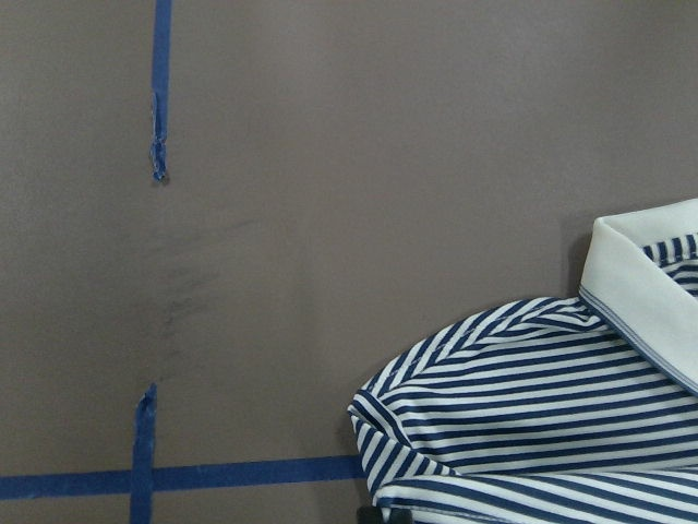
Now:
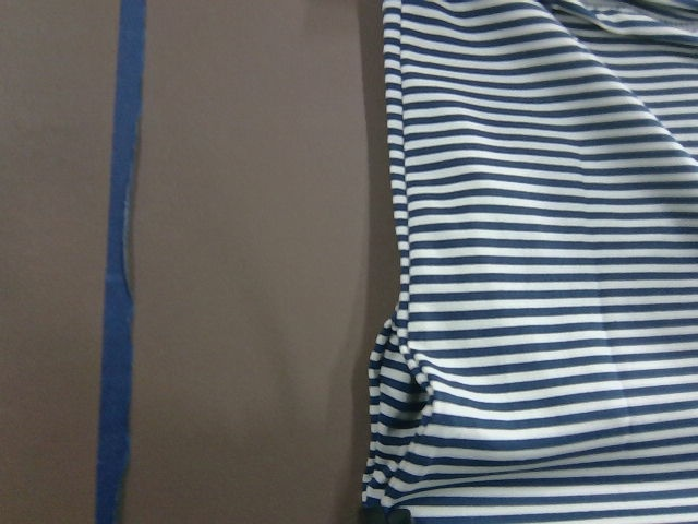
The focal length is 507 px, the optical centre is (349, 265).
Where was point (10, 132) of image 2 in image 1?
out of view
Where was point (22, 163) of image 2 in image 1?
out of view
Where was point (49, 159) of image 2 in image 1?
out of view
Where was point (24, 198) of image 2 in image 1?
out of view
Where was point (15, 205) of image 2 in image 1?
out of view
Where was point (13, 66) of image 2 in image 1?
out of view
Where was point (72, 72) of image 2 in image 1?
out of view
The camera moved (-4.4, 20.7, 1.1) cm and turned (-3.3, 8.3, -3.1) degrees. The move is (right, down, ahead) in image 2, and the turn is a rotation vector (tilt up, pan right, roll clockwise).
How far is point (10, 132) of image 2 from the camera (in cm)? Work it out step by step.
In image 1: out of view, so can't triangulate
Depth ≈ 18.6 cm
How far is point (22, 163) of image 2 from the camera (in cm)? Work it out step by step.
In image 1: out of view, so can't triangulate
Depth ≈ 18.4 cm
